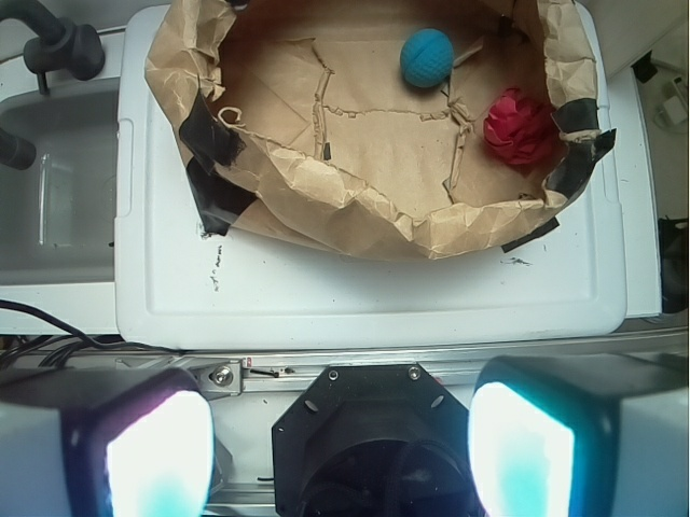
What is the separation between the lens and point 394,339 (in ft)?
0.899

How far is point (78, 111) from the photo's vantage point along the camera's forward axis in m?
0.293

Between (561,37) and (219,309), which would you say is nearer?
(561,37)

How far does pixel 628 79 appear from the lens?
285 millimetres

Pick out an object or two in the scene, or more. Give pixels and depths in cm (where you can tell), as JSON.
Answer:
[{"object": "paper basin", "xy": [325, 183], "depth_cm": 18.1}, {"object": "red ruffled wad", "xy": [523, 128], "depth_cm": 25.3}, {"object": "blue ball", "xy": [428, 56], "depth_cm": 25.9}, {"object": "smooth white lid", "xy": [377, 292], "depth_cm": 27.7}, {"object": "black hexagonal base plate", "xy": [372, 432]}]

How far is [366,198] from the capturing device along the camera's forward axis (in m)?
0.179

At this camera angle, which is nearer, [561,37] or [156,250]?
[561,37]

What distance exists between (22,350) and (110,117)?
0.212m

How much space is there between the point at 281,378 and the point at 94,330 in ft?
0.519

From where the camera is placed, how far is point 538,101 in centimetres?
25.1

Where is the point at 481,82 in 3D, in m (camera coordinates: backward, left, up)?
(-0.287, -0.128, 0.151)

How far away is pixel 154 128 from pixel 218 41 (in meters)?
0.111

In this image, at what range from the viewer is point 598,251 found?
0.906 feet

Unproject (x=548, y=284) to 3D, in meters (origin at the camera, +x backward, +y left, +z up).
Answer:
(-0.276, -0.176, -0.017)

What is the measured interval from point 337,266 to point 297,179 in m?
0.111

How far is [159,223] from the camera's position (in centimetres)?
28.2

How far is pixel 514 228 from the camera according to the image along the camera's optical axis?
0.634 feet
